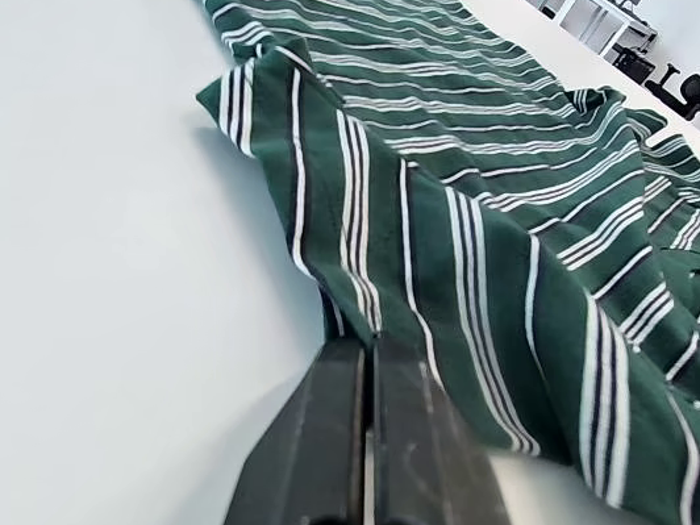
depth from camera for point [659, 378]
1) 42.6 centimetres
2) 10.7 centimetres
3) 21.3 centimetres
2
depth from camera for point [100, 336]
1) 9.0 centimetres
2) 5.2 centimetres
1
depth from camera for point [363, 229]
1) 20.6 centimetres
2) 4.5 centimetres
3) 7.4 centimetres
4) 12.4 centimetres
4
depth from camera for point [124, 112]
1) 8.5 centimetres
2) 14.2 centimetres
2
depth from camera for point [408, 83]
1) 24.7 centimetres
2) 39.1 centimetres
1
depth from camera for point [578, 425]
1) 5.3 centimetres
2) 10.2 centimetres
2
